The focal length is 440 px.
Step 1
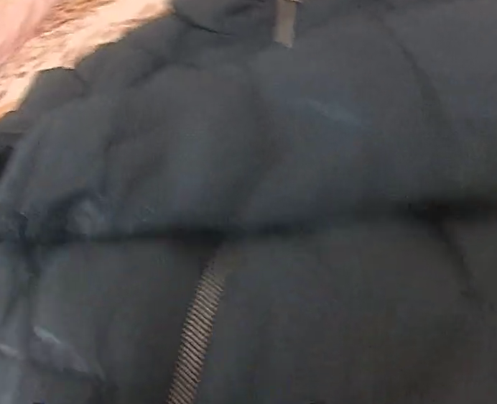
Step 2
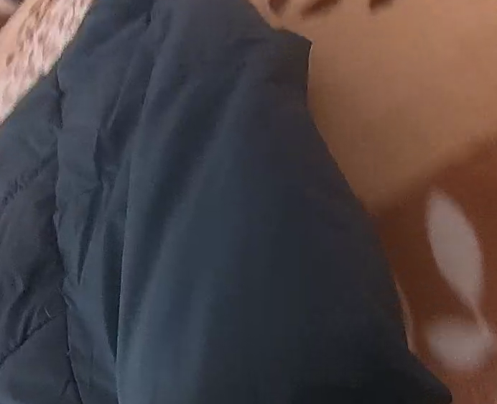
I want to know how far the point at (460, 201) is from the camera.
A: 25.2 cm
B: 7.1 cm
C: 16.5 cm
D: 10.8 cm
C
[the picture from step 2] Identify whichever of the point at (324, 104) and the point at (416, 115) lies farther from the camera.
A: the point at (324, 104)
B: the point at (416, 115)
A
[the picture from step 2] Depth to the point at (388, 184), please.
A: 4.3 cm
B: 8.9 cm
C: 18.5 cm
C
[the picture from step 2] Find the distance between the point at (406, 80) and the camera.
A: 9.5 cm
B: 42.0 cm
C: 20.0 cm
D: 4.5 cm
C
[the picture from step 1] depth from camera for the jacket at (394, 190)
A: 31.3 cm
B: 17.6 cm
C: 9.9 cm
B
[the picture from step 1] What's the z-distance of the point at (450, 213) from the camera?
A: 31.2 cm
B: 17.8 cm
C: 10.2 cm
B
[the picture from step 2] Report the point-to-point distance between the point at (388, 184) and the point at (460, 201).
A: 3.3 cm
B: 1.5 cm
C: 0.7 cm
A
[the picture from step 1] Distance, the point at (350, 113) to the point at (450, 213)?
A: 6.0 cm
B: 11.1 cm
A
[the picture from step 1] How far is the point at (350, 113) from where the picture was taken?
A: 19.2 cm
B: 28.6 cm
A
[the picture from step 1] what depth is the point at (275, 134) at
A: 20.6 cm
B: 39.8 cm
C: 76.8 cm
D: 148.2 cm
A
